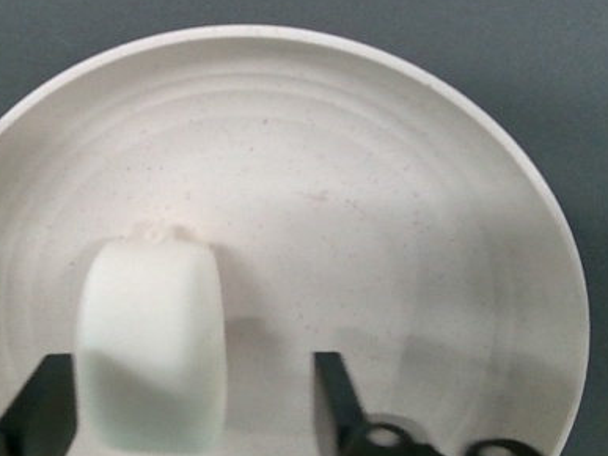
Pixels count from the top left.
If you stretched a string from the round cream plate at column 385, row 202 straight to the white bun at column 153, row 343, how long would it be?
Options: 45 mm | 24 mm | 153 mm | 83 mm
83 mm
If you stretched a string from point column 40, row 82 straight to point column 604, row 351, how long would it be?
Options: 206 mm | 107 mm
206 mm
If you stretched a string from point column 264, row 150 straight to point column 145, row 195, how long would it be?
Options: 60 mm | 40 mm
40 mm
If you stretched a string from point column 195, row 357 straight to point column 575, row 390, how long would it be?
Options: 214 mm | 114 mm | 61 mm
114 mm
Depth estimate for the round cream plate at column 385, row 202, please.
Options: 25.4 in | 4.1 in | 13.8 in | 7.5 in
7.5 in
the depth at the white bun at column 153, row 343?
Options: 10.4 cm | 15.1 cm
15.1 cm
